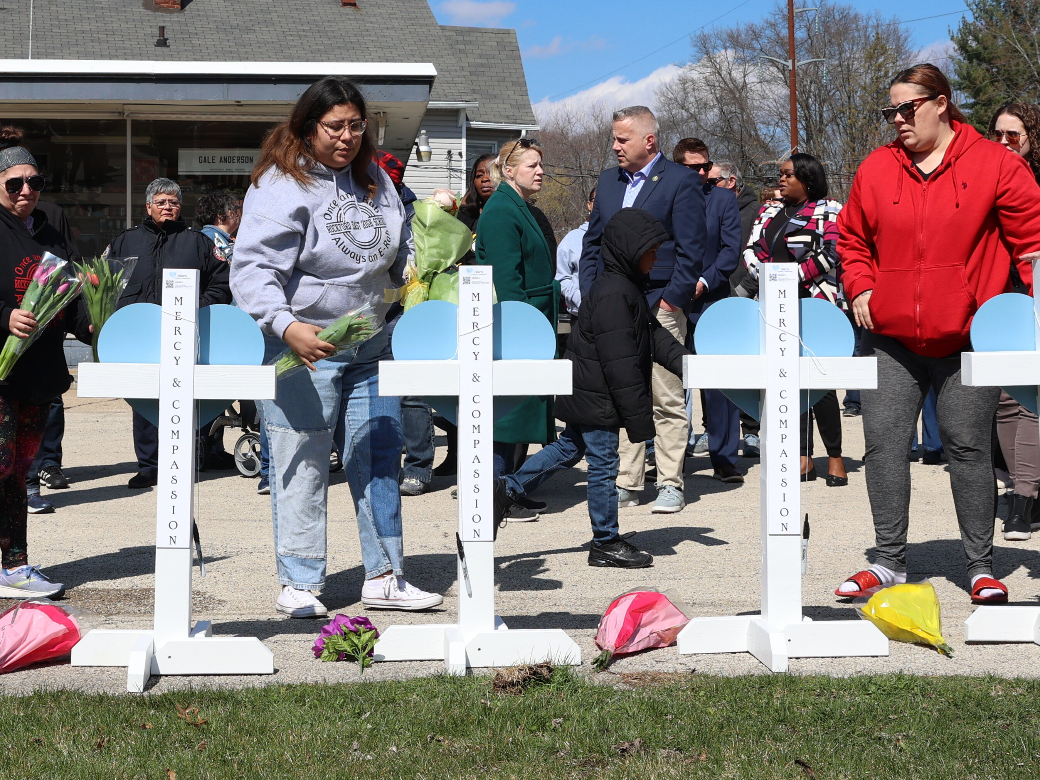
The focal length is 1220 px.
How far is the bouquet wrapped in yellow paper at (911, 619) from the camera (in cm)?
444.1
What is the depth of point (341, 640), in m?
4.293
